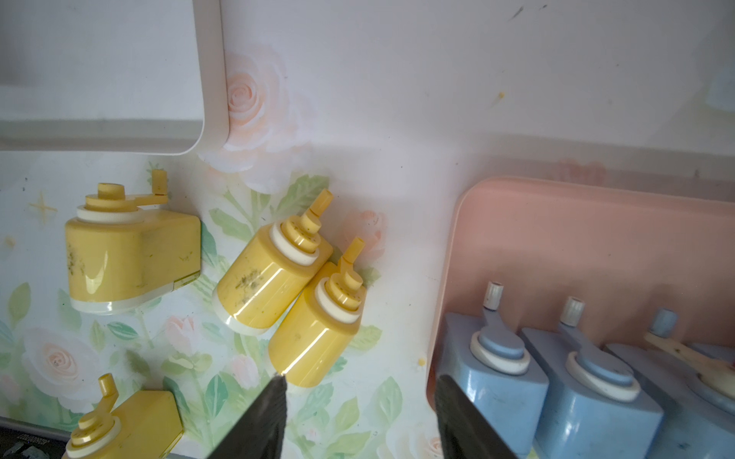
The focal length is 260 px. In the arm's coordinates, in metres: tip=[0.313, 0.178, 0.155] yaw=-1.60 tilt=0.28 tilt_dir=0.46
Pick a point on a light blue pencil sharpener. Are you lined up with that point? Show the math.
Light blue pencil sharpener: pixel (601, 418)
Where the gripper would land: (383, 262)
Error right in the picture ≈ 0.135 m
Error up in the picture ≈ -0.059 m
Picture right, in the arm's axes = (cos(yaw), sin(yaw)) = (cos(-1.60), sin(-1.60)) = (-0.029, -1.000)
Picture up, in the arm's axes = (-sin(yaw), cos(yaw)) = (1.000, -0.029)
Move = error right × picture right + error up × picture up = 0.135 × (-0.029, -1.000) + (-0.059) × (1.000, -0.029) = (-0.063, -0.133) m
Target = tip + move = (0.313, 0.178) + (-0.063, -0.133) = (0.250, 0.045) m
Distance to move = √((-0.063)² + (-0.133)²) = 0.147 m
Lined up (within 0.02 m)? 0.147 ≥ 0.02, so no
